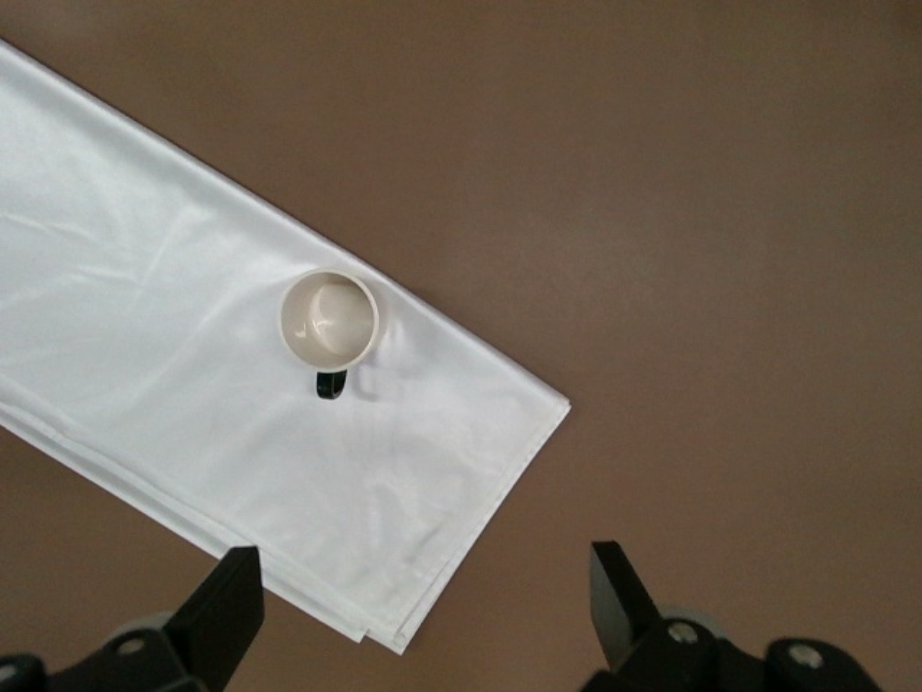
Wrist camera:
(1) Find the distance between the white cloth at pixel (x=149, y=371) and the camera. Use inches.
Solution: 23.6 in
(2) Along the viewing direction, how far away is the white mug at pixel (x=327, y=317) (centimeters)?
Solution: 59.2 cm
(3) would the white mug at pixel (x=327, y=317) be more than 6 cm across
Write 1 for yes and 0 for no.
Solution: 1
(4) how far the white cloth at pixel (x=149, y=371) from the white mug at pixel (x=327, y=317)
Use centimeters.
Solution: 20.4 cm
